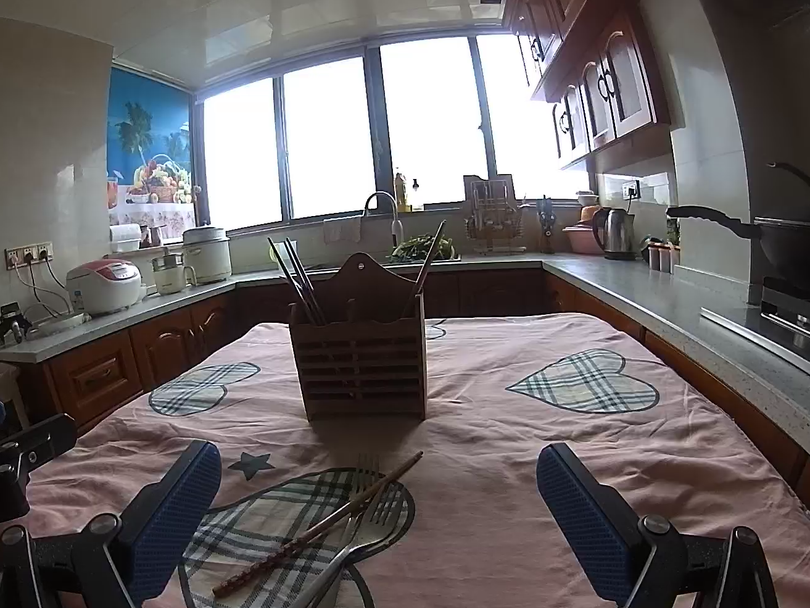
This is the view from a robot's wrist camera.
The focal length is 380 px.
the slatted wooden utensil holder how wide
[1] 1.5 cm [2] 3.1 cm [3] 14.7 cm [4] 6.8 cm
3
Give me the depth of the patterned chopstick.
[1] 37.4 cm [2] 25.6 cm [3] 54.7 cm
2
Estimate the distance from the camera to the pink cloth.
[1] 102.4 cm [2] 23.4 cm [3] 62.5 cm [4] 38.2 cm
2
